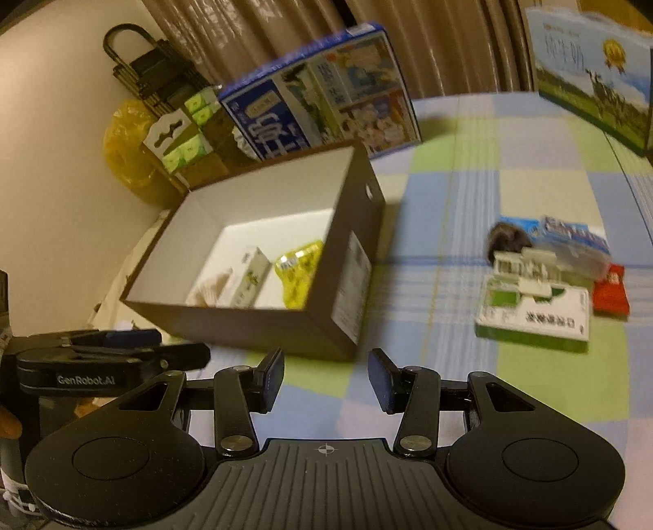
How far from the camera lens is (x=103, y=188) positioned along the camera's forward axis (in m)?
1.285

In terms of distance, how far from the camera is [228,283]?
41.8 centimetres

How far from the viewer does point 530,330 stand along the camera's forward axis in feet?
0.740

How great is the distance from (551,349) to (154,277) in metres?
0.550

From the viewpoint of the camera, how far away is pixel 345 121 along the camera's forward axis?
0.451m

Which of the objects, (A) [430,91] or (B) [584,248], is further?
(A) [430,91]

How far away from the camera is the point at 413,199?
16.52 inches

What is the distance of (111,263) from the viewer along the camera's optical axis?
55.67 inches

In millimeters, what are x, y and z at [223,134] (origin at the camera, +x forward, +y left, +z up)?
(1168, 456, 643)

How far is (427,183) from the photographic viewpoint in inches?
16.77

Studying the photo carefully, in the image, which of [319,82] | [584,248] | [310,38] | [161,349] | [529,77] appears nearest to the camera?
[161,349]

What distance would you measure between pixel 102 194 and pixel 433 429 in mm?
1831

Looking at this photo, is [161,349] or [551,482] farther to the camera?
[161,349]

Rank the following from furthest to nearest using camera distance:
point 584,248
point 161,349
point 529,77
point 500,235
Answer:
point 529,77
point 500,235
point 584,248
point 161,349

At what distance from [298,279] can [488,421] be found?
0.340 metres

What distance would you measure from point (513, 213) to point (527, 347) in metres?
0.181

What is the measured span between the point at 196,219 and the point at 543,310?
55.4 cm

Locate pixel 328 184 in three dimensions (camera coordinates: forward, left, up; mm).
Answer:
(433, -2, 142)

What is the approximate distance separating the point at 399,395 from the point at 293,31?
1.747 m

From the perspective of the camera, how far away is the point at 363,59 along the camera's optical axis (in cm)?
36.3

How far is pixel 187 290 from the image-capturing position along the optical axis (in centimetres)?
51.3

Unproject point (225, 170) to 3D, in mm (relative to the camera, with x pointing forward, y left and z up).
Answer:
(1204, 438, 480)

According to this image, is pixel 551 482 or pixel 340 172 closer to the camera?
pixel 551 482
